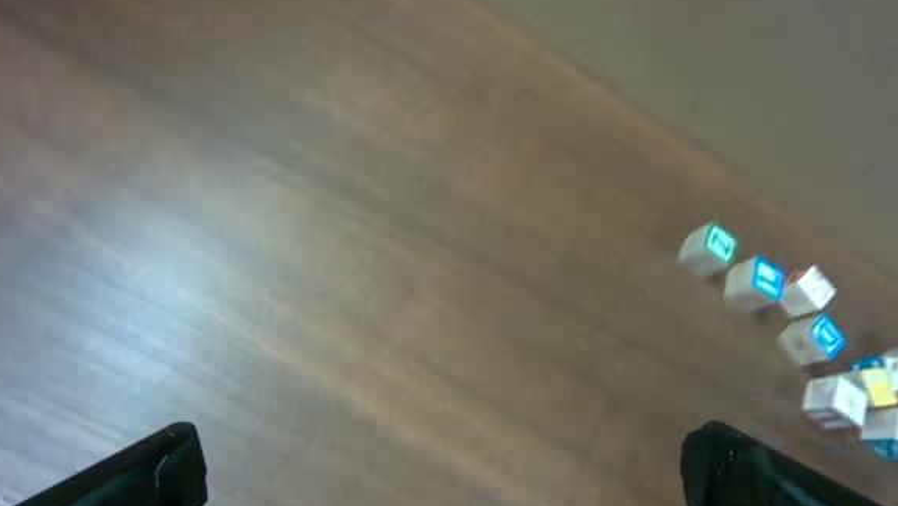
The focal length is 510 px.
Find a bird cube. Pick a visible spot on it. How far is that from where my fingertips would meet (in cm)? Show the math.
Where the fingertips would meet: pixel (449, 449), depth ≈ 9.5 cm
Bird cube: pixel (708, 251), depth ≈ 42.4 cm
Ahead = object depth - fingertip depth = 42.4 - 9.5 = 32.9 cm
Right of the fingertips ≈ 21.5 cm
Down from the fingertips ≈ -5.0 cm
Straight-line distance = √(ahead² + right² + down²) = √(32.9² + 21.5² + (-5.0)²) = 39.6 cm
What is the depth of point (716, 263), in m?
0.429
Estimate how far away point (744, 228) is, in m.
0.491
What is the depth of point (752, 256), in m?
0.481
